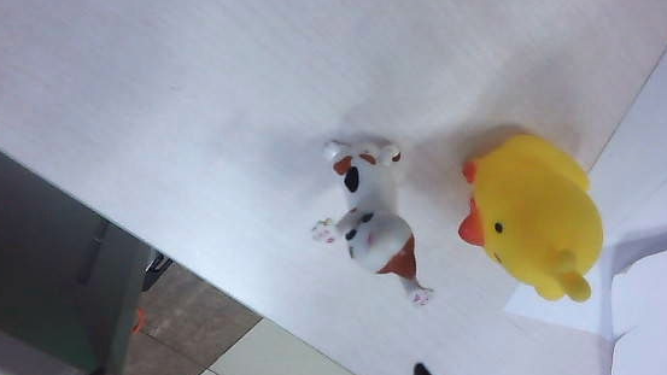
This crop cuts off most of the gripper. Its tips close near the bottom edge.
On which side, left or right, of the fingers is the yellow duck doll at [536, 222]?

Right

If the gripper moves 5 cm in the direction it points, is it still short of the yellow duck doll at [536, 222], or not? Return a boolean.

True

